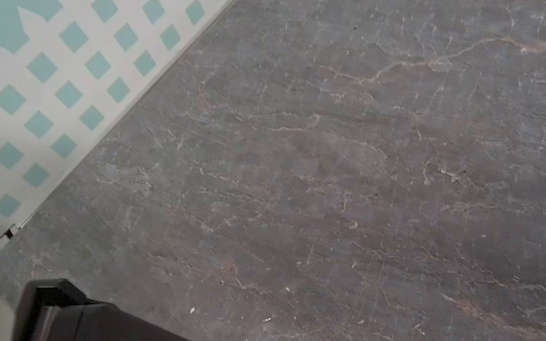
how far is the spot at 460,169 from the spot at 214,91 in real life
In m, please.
roughly 0.342 metres

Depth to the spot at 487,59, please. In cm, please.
roughly 47.1 centimetres

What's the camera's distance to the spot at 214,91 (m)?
roughly 0.599 metres

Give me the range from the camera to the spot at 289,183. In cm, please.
roughly 47.4 centimetres

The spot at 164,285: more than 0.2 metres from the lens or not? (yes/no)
yes

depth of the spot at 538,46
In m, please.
roughly 0.457 metres

